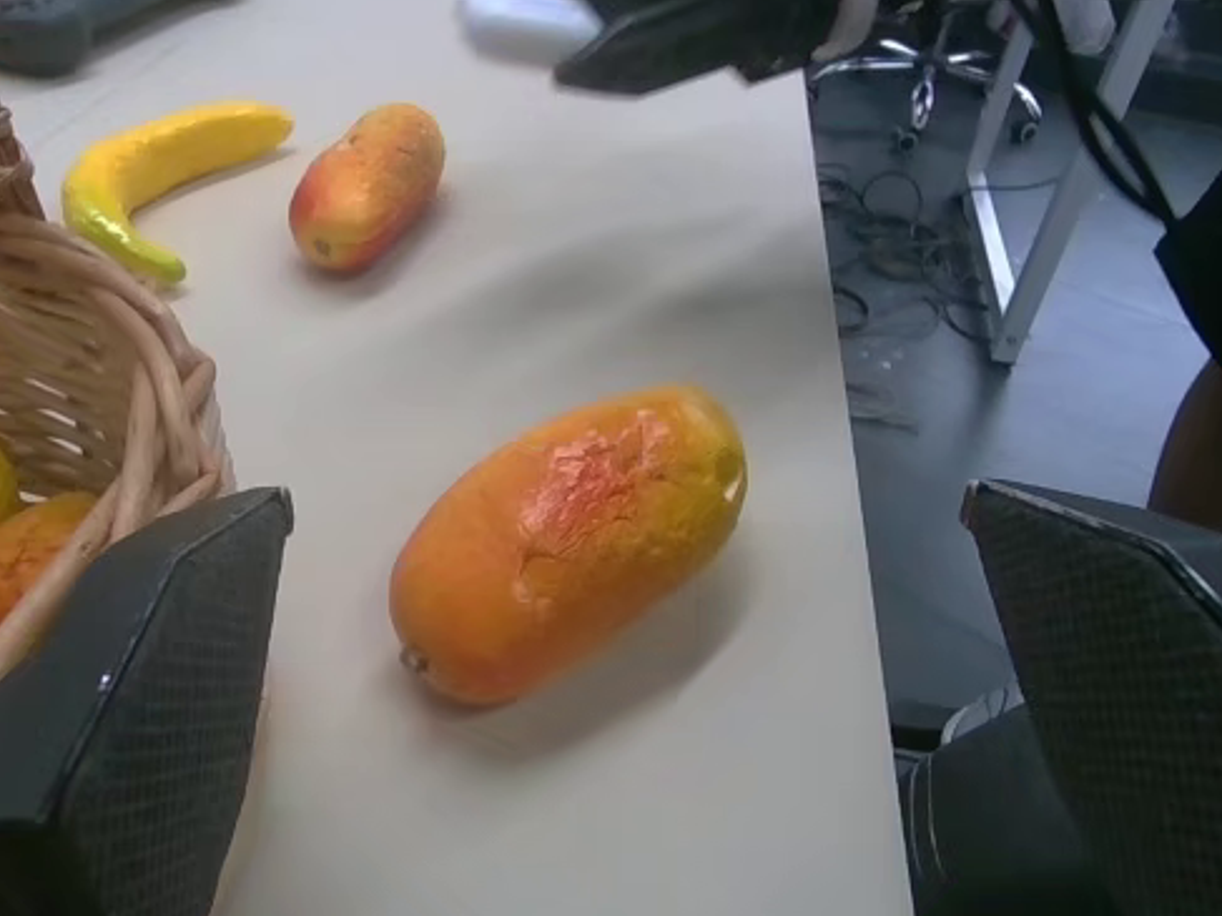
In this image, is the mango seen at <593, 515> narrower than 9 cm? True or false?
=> true
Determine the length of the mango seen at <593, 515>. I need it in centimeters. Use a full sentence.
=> End to end, the mango seen at <593, 515> spans about 10.1 cm.
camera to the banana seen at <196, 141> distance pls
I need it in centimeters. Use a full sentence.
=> The depth at the banana seen at <196, 141> is 45.9 cm.
